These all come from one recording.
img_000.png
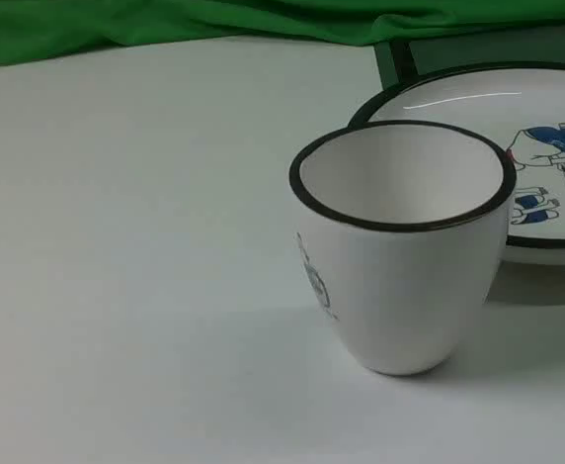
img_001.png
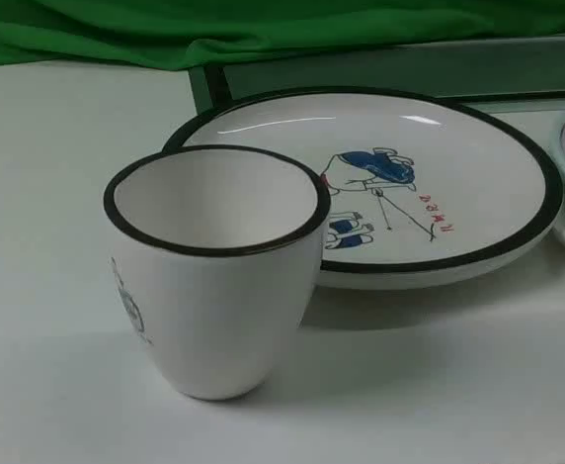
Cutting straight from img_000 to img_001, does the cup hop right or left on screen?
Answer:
left
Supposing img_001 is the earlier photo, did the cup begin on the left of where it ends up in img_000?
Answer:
yes
